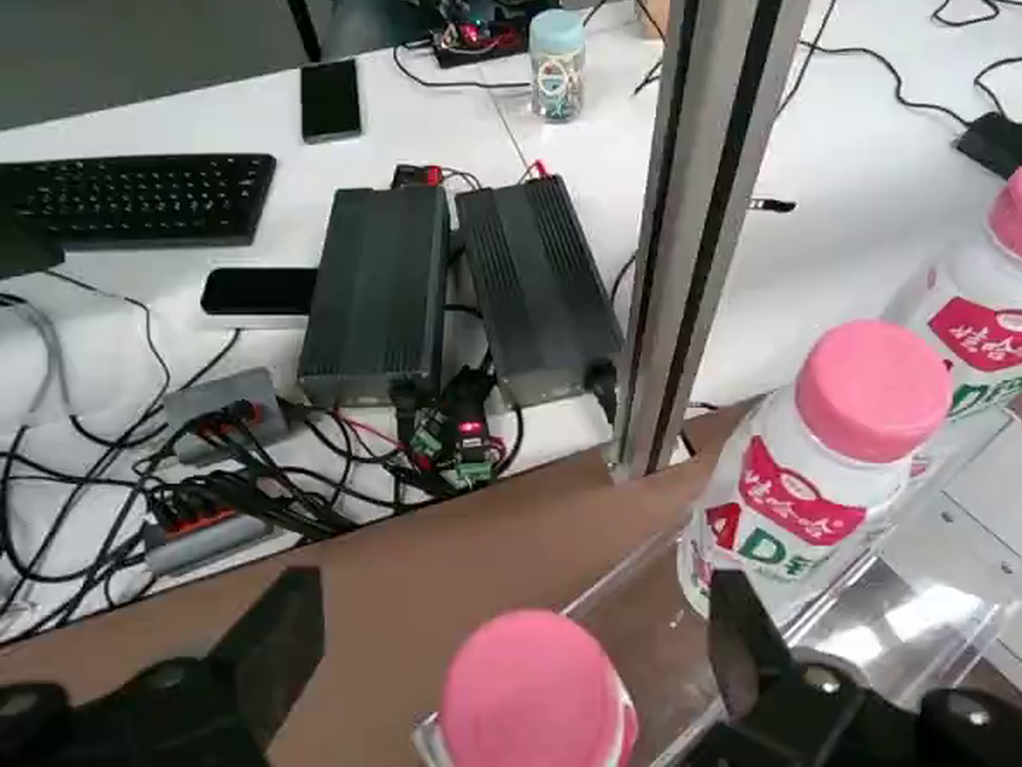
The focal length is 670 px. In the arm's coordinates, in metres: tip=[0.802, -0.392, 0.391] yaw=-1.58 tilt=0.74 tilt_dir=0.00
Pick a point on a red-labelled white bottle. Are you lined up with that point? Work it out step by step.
Red-labelled white bottle: pixel (812, 469)
Going straight down, the gripper lands at: (559, 746)
Gap right in the picture ≈ 0.088 m
Gap up in the picture ≈ 0.045 m
Picture right, in the arm's axes = (cos(yaw), sin(yaw)) = (cos(-1.58), sin(-1.58)) = (-0.009, -1.000)
Picture up, in the arm's axes = (-sin(yaw), cos(yaw)) = (1.000, -0.009)
Move = gap right × picture right + gap up × picture up = 0.088 × (-0.009, -1.000) + 0.045 × (1.000, -0.009) = (0.044, -0.088) m
Goal = tip + move = (0.802, -0.392) + (0.044, -0.088) = (0.846, -0.480) m
Length of the move = √(0.044² + (-0.088)²) = 0.098 m
Lined up (within 0.02 m)? 0.098 ≥ 0.02, so no
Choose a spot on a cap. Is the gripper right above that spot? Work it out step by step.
Cap: pixel (872, 394)
Going straight down, the gripper lands at: (559, 746)
Gap right in the picture ≈ 0.098 m
Gap up in the picture ≈ 0.053 m
Picture right, in the arm's axes = (cos(yaw), sin(yaw)) = (cos(-1.58), sin(-1.58)) = (-0.009, -1.000)
Picture up, in the arm's axes = (-sin(yaw), cos(yaw)) = (1.000, -0.009)
Move = gap right × picture right + gap up × picture up = 0.098 × (-0.009, -1.000) + 0.053 × (1.000, -0.009) = (0.052, -0.098) m
Goal = tip + move = (0.802, -0.392) + (0.052, -0.098) = (0.854, -0.490) m
Length of the move = √(0.052² + (-0.098)²) = 0.111 m
Lined up (within 0.02 m)? 0.111 ≥ 0.02, so no
